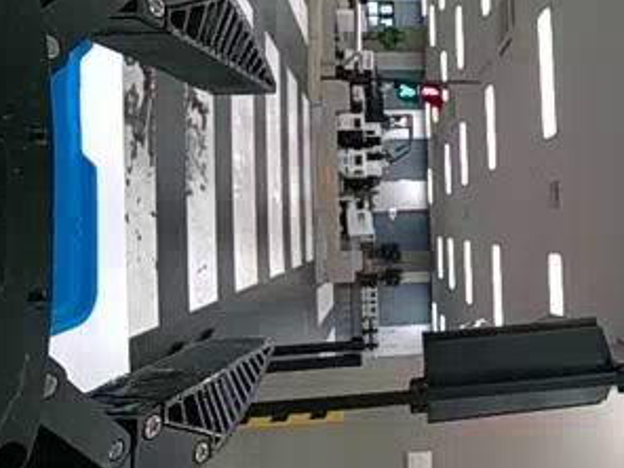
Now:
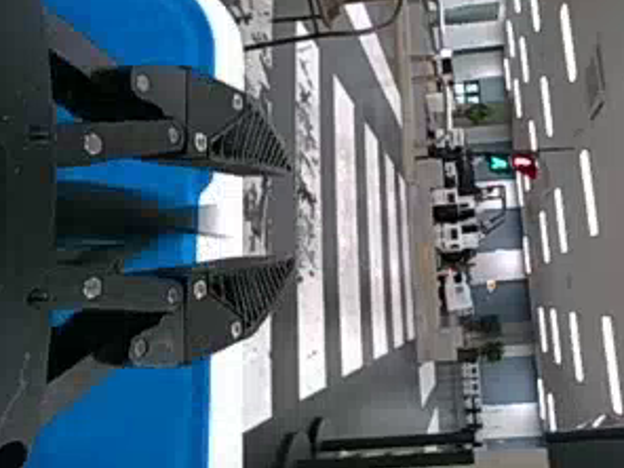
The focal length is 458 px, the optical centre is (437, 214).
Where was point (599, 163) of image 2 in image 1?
[502, 100]
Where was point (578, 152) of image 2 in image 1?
[484, 87]
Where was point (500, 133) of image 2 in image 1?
[413, 62]
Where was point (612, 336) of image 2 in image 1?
[499, 262]
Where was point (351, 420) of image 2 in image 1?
[244, 333]
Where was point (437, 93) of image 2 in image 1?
[348, 10]
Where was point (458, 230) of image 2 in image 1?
[363, 157]
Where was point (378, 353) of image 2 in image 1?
[274, 271]
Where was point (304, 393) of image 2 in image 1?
[195, 305]
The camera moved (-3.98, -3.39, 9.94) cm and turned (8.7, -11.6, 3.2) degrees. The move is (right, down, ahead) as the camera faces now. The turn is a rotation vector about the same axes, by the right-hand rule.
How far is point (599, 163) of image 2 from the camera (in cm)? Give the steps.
Same point in image 1: (502, 100)
Lens distortion: small
Corrected for the turn = (502, 100) rotated by (-8.7, 11.6, -3.2) degrees = (593, 162)
Shift in x = 593 - 599 = -6 px, too small to triangulate
Depth by eye ≈ 565.3 cm
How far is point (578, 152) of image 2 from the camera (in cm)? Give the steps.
Same point in image 1: (484, 87)
Lens distortion: small
Corrected for the turn = (484, 87) rotated by (-8.7, 11.6, -3.2) degrees = (573, 151)
Shift in x = 573 - 578 = -5 px, too small to triangulate
Depth by eye ≈ 667.3 cm
